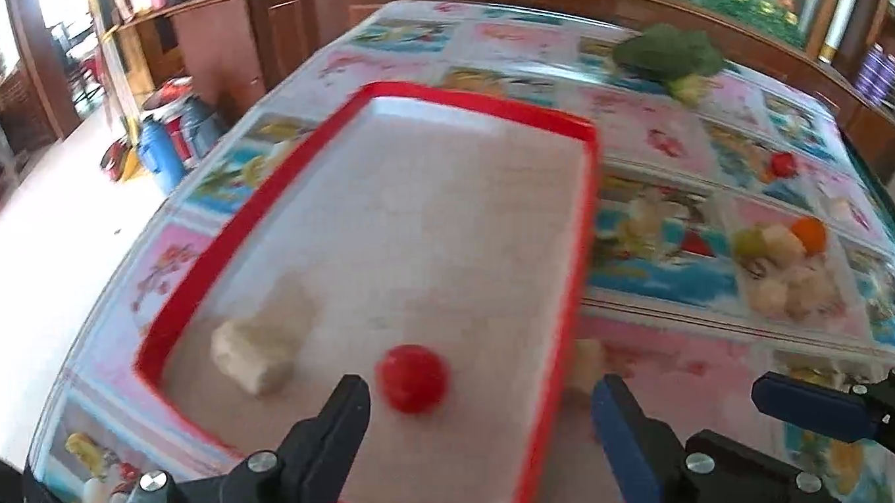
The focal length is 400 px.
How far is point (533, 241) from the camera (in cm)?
24.5
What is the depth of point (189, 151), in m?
1.30
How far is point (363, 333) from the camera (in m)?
0.20
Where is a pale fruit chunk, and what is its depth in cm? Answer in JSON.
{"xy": [255, 349], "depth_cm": 16.2}
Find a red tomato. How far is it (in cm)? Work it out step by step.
Location: (414, 379)
Opposite edges: (383, 358), (441, 400)
Size in pixels = sqrt((441 - 383)**2 + (400 - 358)**2) = 72 px
Real size ~ 3.0 cm
Distance = focal length * real size / size in pixels = 400 * 3.0 / 72 = 16.7 cm
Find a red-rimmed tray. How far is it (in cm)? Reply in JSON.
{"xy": [549, 400], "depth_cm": 15.8}
